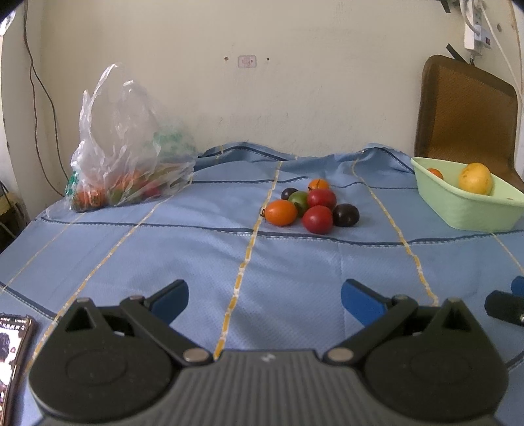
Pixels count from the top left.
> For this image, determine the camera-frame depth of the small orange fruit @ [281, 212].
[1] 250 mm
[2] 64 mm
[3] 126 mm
1
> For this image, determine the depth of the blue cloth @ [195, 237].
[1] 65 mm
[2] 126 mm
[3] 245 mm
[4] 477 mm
3
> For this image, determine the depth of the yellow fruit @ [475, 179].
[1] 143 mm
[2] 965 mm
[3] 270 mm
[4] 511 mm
3
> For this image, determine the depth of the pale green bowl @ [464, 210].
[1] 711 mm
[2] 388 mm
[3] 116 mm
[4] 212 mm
4
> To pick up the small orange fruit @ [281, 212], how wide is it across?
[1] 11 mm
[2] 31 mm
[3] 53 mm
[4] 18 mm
2
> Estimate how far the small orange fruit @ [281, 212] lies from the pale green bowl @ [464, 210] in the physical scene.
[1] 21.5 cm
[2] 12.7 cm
1
